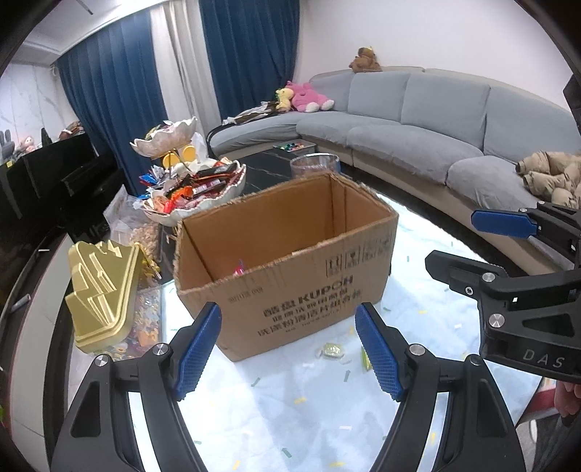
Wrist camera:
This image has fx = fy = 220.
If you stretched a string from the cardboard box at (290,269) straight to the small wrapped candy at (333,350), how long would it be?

5.4in

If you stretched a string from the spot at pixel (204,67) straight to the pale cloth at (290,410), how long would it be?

112.0in

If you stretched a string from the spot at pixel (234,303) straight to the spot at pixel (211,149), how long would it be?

77.1in

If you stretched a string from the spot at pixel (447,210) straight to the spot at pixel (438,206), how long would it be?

2.2in

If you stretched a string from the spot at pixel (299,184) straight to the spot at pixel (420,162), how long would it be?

31.9in

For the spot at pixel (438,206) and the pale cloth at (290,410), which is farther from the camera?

the spot at pixel (438,206)

